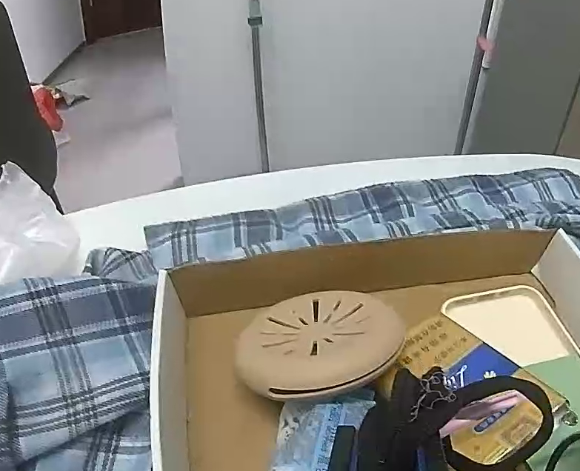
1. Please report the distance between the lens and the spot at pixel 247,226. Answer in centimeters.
about 30.8 cm
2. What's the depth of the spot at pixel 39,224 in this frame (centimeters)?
about 29.5 cm
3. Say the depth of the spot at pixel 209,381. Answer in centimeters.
about 22.2 cm
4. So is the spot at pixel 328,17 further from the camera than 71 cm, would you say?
yes
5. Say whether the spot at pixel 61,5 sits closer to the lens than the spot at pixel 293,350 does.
no
